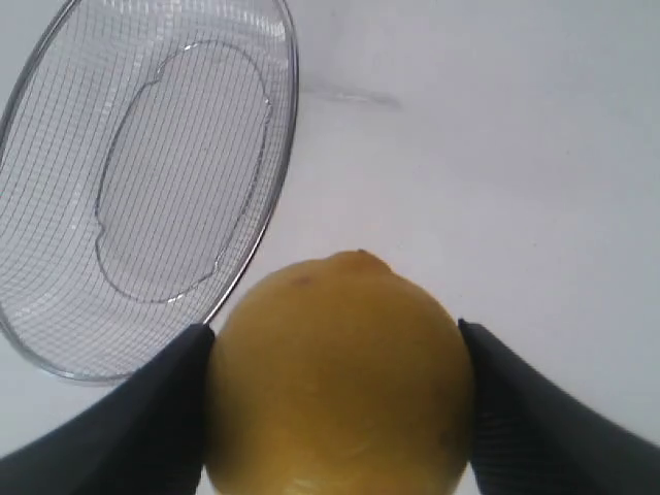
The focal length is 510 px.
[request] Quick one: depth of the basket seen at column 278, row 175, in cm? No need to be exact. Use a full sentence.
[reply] Along the camera's viewing axis, the basket seen at column 278, row 175 is 32 cm out.
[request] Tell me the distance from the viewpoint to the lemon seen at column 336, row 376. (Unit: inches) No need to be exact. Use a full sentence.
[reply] The distance between the lens and the lemon seen at column 336, row 376 is 3 in.
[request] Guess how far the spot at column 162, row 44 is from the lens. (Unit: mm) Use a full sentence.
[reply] Looking through the camera, the spot at column 162, row 44 is about 408 mm away.
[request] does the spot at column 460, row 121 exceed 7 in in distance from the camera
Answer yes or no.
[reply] Yes.
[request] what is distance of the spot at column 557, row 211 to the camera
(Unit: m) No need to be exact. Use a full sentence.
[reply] The depth of the spot at column 557, row 211 is 0.32 m.
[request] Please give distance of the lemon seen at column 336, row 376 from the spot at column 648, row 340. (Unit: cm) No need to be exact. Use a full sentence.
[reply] The real-world distance between the lemon seen at column 336, row 376 and the spot at column 648, row 340 is approximately 28 cm.
